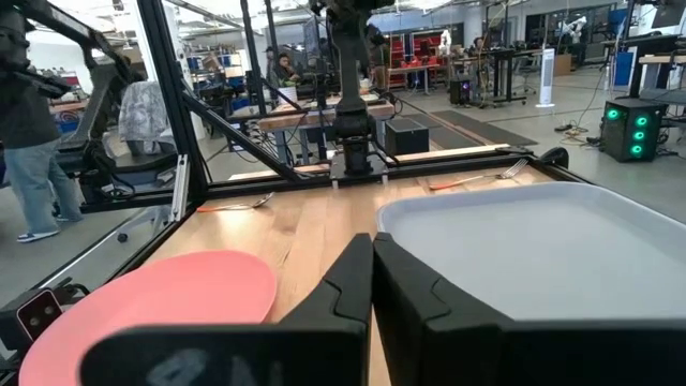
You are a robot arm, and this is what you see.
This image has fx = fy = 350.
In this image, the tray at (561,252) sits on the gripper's right.
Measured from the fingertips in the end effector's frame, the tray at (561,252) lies 25.5 cm right, 16.0 cm down and 27.0 cm forward.
